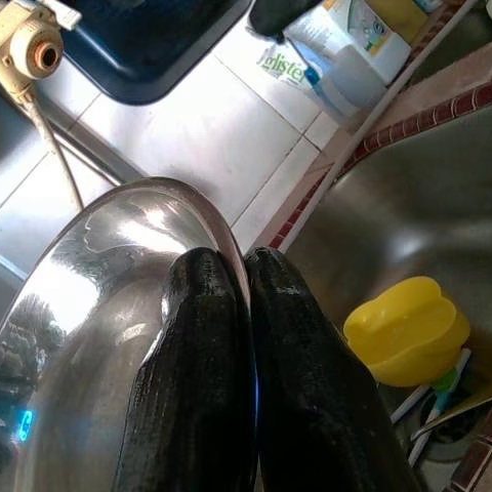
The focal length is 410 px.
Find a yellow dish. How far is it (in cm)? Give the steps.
Position in the image: (408, 333)
Edge pixels: (379, 297), (442, 374)
Size in the image = √((442 − 379)² + (374 − 297)²) = 99 px
True size ≈ 9.8 cm
Distance = focal length × true size ÷ size in the image = 410 × 9.8 ÷ 99 = 40.6 cm
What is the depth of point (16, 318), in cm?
20.9
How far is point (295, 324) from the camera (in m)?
0.068
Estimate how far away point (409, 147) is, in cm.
40.4
